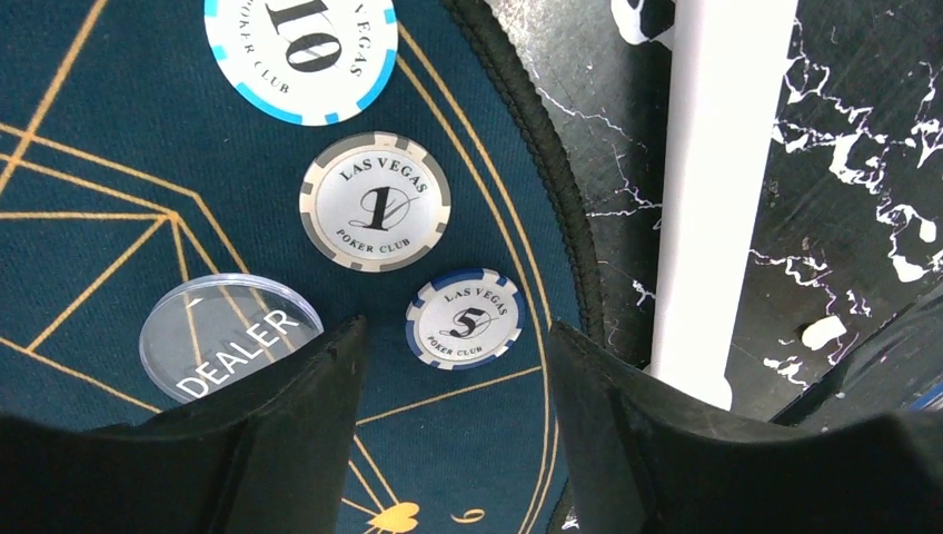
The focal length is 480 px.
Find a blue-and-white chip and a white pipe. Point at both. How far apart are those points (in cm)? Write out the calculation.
Blue-and-white chip: pixel (303, 50), depth ≈ 10.6 cm
White pipe: pixel (732, 32), depth ≈ 10.9 cm
Offset in the image plane ≈ 9.7 cm
Depth offset = 10.9 - 10.6 = 0.3 cm
Distance = √(offset in the image plane² + depth offset²) = √(9.7² + 0.3²) = 9.7 cm
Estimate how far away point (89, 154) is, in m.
0.110
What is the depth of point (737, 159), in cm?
12.6
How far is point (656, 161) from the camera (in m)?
0.150
